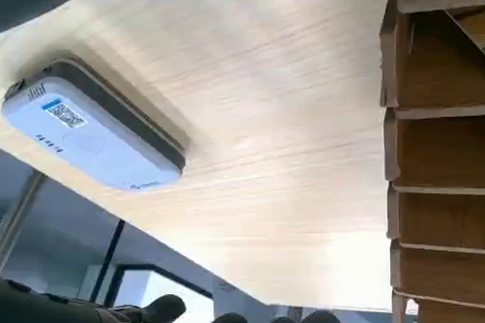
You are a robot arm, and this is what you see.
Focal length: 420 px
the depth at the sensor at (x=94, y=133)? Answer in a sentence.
From where the picture was taken, the sensor at (x=94, y=133) is about 28.7 cm away.
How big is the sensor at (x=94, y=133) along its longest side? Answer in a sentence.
The overall length of the sensor at (x=94, y=133) works out to 12.3 cm.
